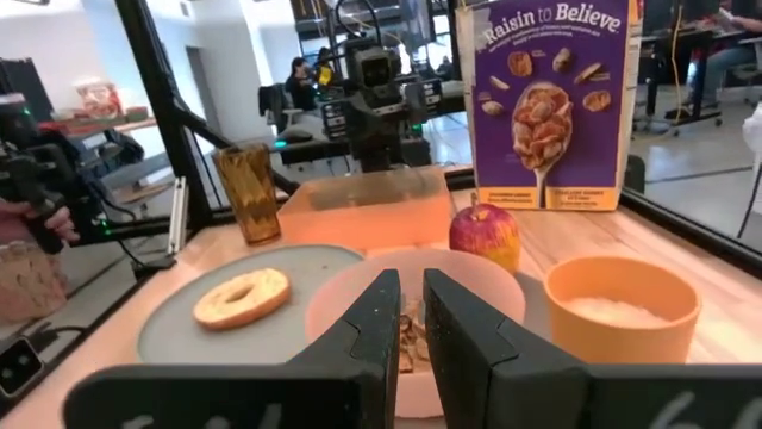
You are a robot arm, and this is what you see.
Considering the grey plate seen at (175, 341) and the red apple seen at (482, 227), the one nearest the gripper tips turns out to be the red apple.
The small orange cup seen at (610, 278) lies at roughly 26.2 cm from the camera.
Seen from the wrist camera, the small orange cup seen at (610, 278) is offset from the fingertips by 14.8 cm right.
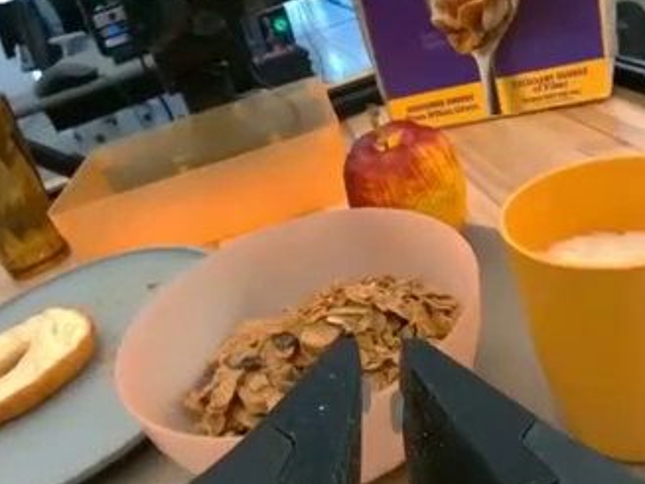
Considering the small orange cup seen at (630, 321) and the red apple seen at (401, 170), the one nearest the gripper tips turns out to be the small orange cup.
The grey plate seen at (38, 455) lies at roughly 35.7 cm from the camera.
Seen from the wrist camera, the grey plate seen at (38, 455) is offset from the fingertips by 17.3 cm left.
